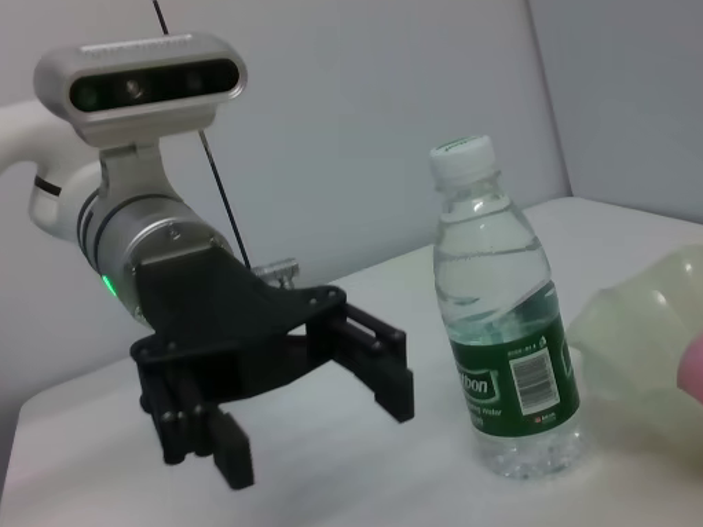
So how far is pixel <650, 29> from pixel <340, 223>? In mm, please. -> ~347mm
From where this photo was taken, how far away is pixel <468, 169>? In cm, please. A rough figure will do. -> ~40cm
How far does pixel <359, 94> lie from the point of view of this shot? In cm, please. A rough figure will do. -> ~84cm
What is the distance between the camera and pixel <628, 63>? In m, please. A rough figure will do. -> ~0.74m
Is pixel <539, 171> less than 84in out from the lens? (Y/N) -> Y
